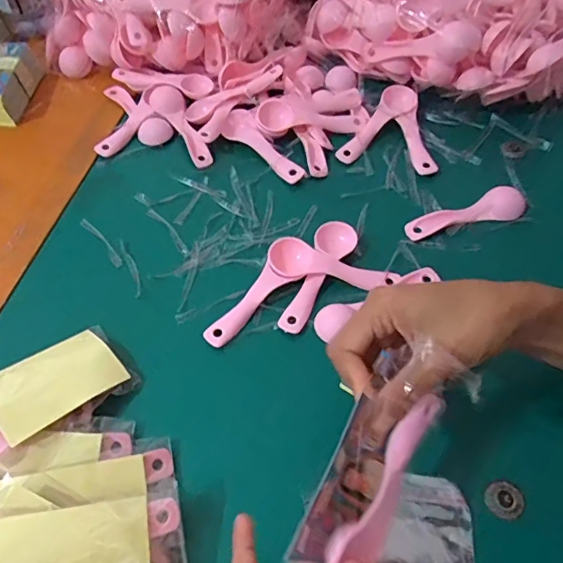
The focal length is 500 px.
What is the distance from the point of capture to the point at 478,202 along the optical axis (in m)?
0.460

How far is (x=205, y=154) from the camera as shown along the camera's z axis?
50.9cm

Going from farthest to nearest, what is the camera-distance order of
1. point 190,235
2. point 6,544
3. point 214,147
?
point 214,147 > point 190,235 > point 6,544

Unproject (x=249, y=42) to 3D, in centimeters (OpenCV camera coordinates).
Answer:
(-3.5, -26.1, 55.3)

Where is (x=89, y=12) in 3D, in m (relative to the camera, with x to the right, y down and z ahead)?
(-0.206, -0.287, 0.536)

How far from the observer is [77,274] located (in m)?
0.438

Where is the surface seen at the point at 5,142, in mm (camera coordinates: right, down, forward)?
(-290, -146, 521)

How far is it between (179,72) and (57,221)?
22.2 centimetres

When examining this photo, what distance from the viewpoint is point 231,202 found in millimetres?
483

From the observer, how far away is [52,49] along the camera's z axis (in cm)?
57.1

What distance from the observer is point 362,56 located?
556 millimetres

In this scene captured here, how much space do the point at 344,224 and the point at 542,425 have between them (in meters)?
0.216

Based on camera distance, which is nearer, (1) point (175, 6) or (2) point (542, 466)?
(2) point (542, 466)

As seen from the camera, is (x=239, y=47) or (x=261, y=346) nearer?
(x=261, y=346)

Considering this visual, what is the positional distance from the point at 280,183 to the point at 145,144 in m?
0.150

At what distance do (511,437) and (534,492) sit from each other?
38mm

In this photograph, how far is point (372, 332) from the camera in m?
0.281

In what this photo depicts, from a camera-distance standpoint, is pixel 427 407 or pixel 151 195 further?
pixel 151 195

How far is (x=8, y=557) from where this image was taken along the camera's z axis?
0.267 metres

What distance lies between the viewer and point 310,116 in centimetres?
51.6

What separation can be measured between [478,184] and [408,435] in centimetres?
29.2

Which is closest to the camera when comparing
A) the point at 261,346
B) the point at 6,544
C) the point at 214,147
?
the point at 6,544

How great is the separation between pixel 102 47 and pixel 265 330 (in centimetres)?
37.8
